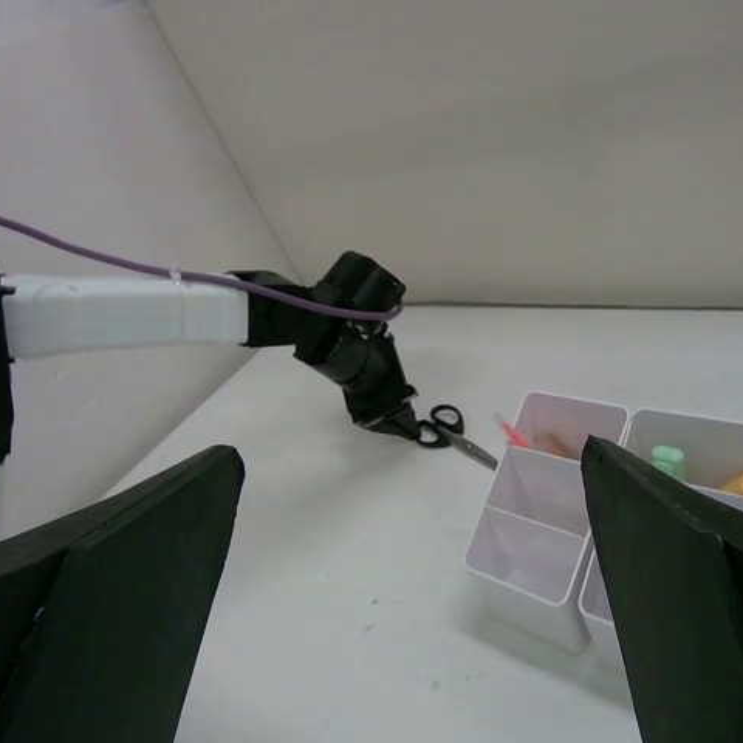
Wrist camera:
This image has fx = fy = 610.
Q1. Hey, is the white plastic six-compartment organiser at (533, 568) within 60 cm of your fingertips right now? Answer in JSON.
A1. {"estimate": true}

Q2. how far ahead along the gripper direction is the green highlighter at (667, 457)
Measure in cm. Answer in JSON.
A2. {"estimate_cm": 15.8}

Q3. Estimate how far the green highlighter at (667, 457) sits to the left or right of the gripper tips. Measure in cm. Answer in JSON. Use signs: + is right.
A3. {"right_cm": 17.8}

